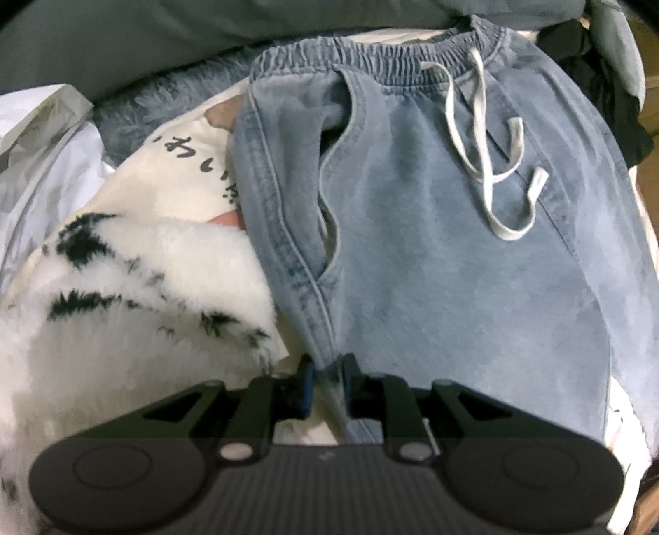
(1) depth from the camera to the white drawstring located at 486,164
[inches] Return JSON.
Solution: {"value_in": 8}
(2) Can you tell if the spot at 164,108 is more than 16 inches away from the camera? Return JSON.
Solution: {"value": false}
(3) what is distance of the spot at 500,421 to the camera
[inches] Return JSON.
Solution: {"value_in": 3}
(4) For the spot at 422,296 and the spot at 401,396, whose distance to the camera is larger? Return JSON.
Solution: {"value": "spot at 422,296"}
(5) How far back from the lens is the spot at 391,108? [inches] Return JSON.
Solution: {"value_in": 8}
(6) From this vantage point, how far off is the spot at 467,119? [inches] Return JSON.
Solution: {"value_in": 8}
